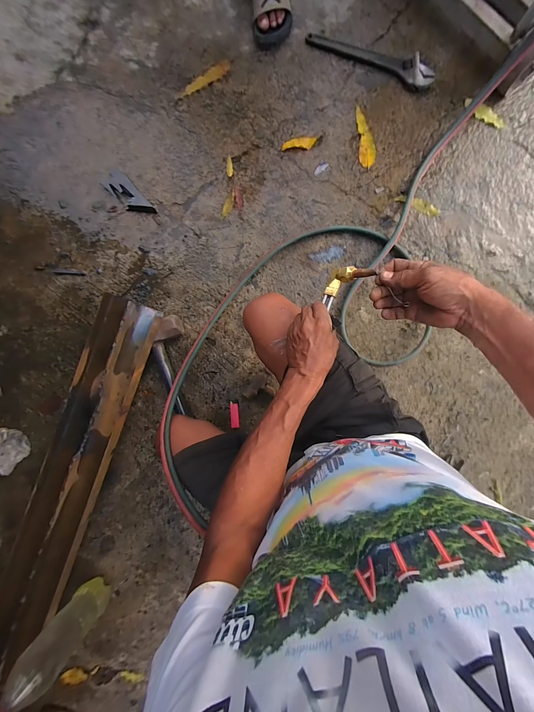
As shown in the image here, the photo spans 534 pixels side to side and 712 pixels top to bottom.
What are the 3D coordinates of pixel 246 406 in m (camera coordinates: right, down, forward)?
(-0.058, 0.140, 0.740)

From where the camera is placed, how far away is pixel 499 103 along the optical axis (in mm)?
716

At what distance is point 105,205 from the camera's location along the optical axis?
75.6 cm

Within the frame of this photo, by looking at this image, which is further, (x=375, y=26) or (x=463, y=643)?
(x=375, y=26)

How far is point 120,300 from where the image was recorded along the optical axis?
2.341 ft

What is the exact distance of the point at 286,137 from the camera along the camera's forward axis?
748mm

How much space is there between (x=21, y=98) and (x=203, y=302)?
0.793 meters

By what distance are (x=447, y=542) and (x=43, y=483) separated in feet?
2.809

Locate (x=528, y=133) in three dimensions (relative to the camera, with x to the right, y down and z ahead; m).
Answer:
(0.699, -0.596, 0.714)

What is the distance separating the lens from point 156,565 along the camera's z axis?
73.2 centimetres

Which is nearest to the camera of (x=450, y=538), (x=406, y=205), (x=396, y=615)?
(x=396, y=615)

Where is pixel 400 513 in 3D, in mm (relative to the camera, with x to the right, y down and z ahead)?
(111, 131, 223)

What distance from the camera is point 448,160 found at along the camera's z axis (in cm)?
72.7

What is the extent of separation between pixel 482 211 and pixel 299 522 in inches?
35.57

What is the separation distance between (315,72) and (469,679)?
1.132m

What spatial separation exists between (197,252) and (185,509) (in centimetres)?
64.2

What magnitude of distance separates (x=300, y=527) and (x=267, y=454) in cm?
10.0

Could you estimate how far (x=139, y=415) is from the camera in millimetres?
745

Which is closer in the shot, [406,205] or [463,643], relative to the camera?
[463,643]

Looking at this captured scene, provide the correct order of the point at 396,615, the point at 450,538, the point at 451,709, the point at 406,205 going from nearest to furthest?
the point at 451,709 → the point at 396,615 → the point at 450,538 → the point at 406,205

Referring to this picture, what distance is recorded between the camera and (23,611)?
653mm

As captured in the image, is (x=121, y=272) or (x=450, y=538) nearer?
(x=450, y=538)

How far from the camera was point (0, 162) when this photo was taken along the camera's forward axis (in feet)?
2.490
